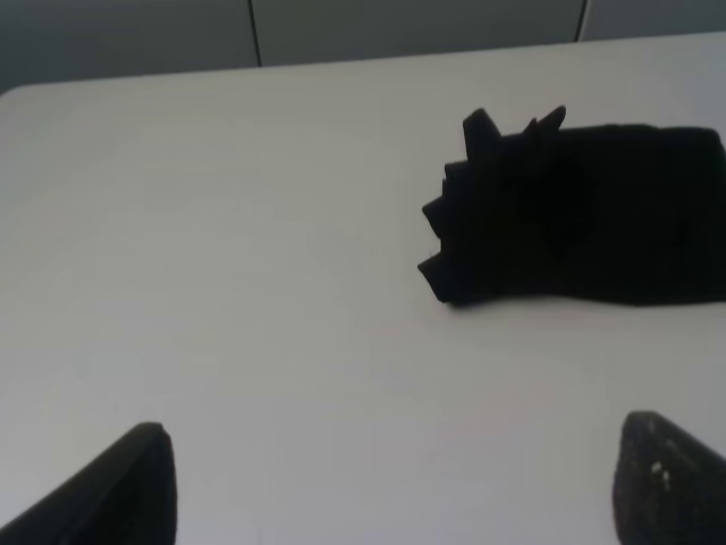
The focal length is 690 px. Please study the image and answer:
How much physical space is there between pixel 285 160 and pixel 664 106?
365mm

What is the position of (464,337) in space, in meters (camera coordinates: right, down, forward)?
(0.067, 0.043, 0.482)

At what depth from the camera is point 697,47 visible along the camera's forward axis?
73.2 cm

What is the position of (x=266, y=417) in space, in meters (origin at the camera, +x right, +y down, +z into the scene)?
(-0.066, 0.089, 0.439)

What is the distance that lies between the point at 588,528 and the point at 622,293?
0.588ft

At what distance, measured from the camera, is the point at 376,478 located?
413mm

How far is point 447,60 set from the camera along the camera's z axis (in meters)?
0.708

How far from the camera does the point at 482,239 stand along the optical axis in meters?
0.491

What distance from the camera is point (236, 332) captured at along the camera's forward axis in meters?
0.482

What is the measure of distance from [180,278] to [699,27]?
2.245 ft

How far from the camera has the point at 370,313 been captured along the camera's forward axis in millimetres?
495

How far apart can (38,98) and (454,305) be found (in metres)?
0.446

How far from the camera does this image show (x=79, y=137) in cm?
61.7

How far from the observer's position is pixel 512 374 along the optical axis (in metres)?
0.463

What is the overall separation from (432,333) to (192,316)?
17.1cm

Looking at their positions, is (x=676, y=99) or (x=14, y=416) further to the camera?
(x=676, y=99)

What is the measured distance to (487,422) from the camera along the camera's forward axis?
1.440ft

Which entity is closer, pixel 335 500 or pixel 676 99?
pixel 335 500

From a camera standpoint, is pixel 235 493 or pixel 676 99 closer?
pixel 235 493

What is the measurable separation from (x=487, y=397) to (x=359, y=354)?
0.297 feet

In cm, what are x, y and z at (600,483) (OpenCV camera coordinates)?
(13.7, 12.2, 41.1)
